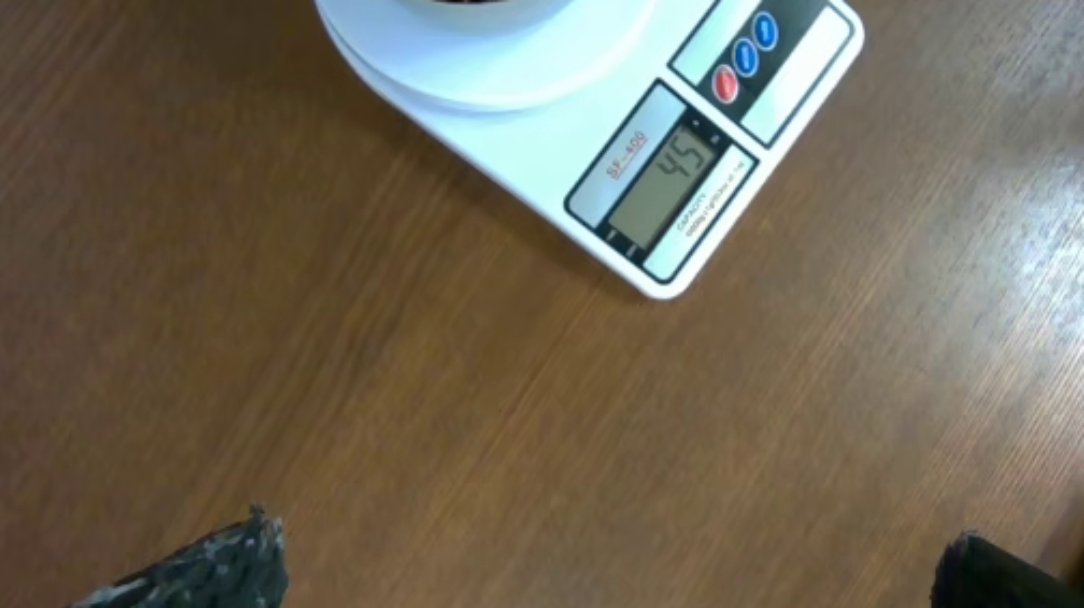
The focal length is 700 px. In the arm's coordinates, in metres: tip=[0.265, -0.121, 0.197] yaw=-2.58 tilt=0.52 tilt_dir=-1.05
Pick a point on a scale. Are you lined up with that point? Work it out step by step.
Scale: pixel (631, 104)
Spot straight below the gripper: (606, 428)
Offset right in the picture ~ 0.009 m
Offset up in the picture ~ 0.135 m
Picture right, in the arm's axes = (cos(yaw), sin(yaw)) = (cos(-2.58), sin(-2.58)) = (-0.846, -0.533)
Picture up, in the arm's axes = (-sin(yaw), cos(yaw)) = (0.533, -0.846)
Move = offset right * picture right + offset up * picture up = 0.009 * (-0.846, -0.533) + 0.135 * (0.533, -0.846) = (0.064, -0.119) m
New position = tip + move = (0.265, -0.121) + (0.064, -0.119) = (0.329, -0.240) m
Distance to move = sqrt(0.064**2 + (-0.119)**2) = 0.135 m
Lined up (within 0.02 m)? 0.135 >= 0.02, so no
